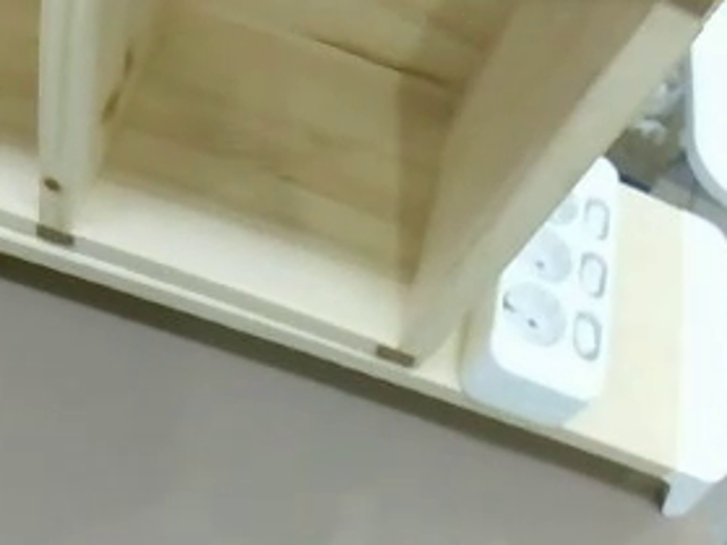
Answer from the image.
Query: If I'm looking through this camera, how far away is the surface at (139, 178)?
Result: 49.8 centimeters
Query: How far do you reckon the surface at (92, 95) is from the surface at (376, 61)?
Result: 22.6 centimeters
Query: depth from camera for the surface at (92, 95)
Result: 39.9 centimeters
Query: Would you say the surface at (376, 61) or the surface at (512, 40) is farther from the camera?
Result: The surface at (376, 61)
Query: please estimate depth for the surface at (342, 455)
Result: 52.9 centimeters
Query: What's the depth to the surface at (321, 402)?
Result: 54.0 centimeters
